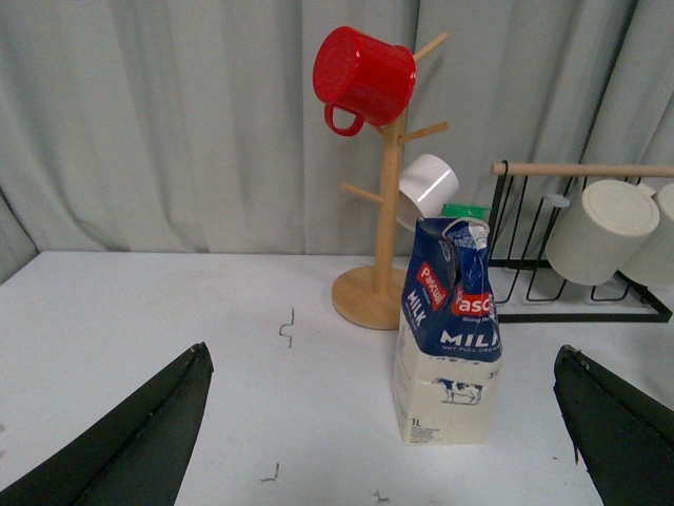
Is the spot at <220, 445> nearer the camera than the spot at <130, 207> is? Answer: Yes.
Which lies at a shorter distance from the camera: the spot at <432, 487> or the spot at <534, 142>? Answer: spot at <432, 487>
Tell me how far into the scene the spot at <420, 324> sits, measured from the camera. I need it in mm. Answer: 319
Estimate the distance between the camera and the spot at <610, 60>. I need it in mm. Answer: 481
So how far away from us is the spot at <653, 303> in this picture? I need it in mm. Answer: 537
